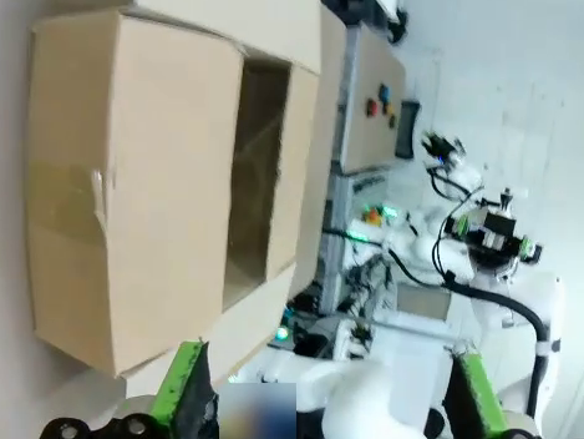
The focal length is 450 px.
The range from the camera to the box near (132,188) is 28.6 centimetres.
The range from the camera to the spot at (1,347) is 30.6 centimetres.
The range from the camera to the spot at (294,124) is 50.9 centimetres.
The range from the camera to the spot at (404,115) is 290.2 centimetres.
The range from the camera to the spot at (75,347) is 31.7 centimetres.
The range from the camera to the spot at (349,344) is 197.8 centimetres.
